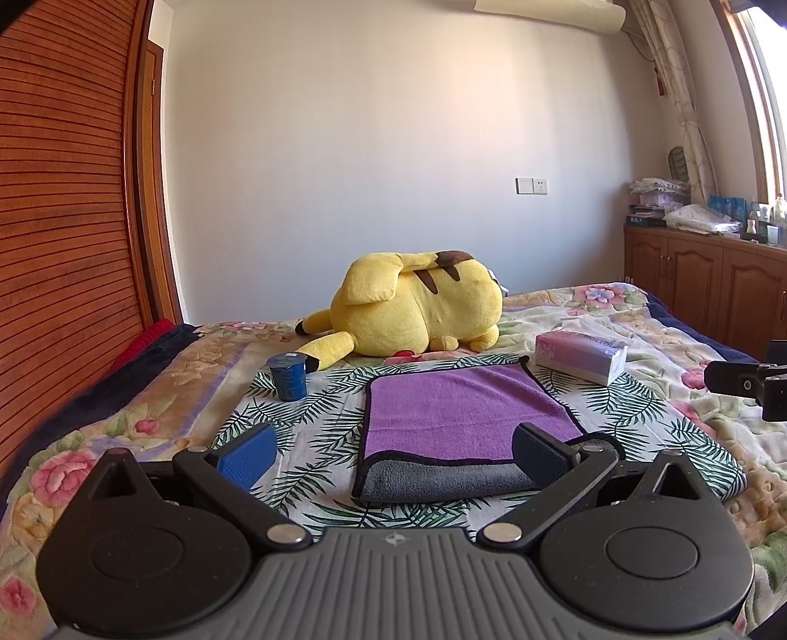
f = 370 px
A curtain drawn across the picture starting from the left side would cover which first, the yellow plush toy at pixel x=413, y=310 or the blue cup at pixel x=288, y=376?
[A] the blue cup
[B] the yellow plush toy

A

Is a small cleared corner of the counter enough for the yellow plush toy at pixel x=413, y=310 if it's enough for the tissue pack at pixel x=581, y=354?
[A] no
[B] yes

A

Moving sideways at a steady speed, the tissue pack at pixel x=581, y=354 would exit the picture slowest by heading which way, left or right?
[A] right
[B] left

B

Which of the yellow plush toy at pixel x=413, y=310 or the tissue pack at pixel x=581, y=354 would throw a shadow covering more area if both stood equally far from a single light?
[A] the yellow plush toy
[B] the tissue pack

A

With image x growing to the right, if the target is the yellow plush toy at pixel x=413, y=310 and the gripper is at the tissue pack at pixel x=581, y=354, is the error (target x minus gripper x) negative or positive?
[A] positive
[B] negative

B

